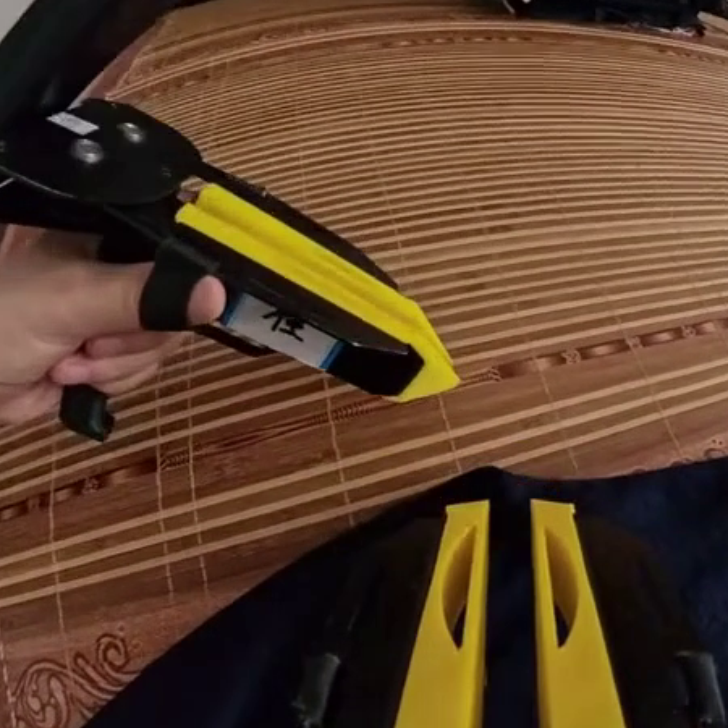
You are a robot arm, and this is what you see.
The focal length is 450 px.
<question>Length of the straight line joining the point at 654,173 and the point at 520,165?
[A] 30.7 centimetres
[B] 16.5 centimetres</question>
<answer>[B] 16.5 centimetres</answer>
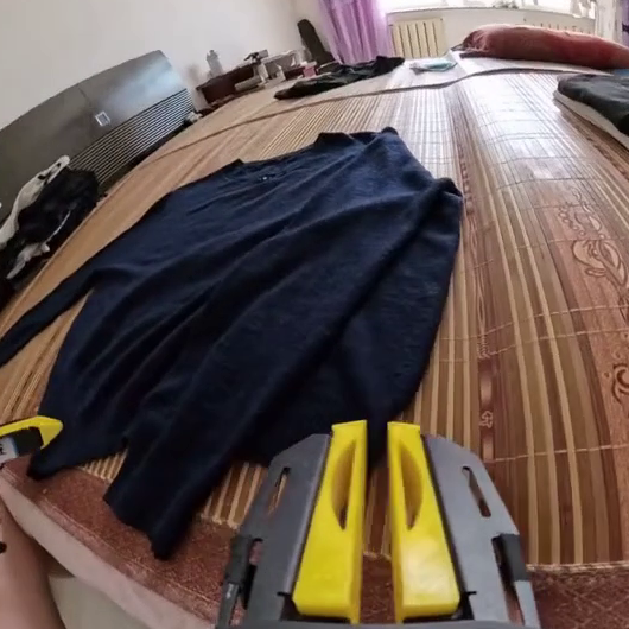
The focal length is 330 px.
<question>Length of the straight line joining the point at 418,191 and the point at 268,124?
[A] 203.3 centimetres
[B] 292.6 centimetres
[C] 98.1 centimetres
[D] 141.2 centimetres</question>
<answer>[C] 98.1 centimetres</answer>
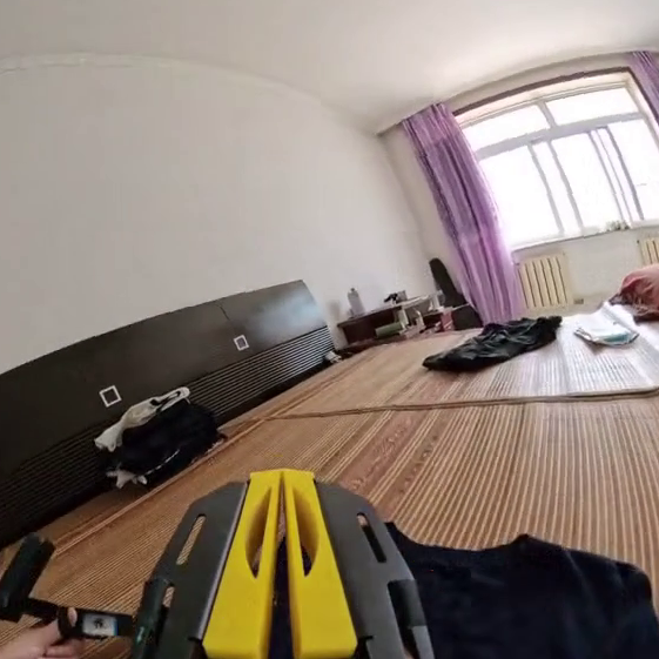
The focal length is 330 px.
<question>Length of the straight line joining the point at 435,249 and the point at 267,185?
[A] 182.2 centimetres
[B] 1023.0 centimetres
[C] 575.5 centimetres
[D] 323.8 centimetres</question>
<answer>[D] 323.8 centimetres</answer>
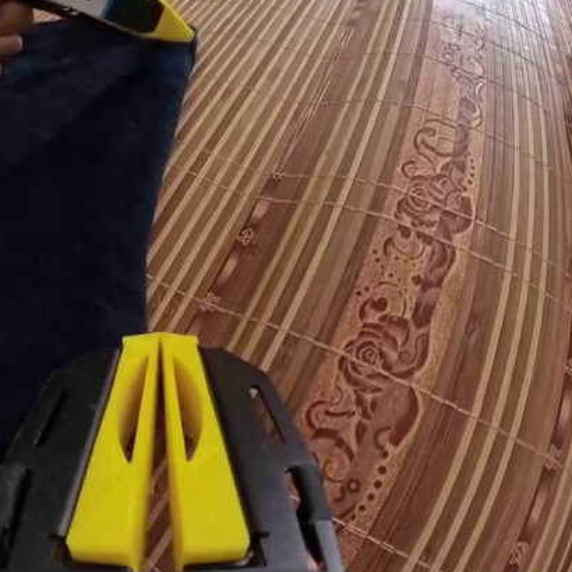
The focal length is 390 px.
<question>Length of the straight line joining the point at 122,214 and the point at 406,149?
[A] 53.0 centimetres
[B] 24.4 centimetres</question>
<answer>[B] 24.4 centimetres</answer>
